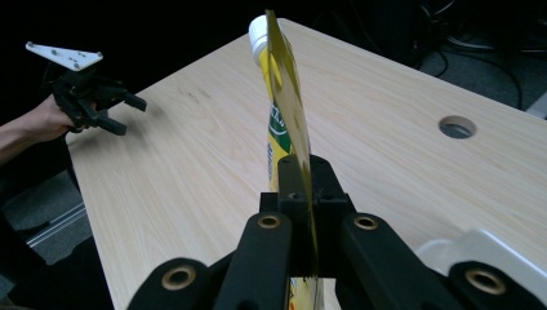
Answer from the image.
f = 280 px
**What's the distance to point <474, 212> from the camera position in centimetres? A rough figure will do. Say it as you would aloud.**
Thirty-three centimetres.

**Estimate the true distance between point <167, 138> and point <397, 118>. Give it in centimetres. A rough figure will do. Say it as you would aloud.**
Forty-one centimetres.

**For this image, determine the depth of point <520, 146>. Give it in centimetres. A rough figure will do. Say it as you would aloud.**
Thirty-eight centimetres.

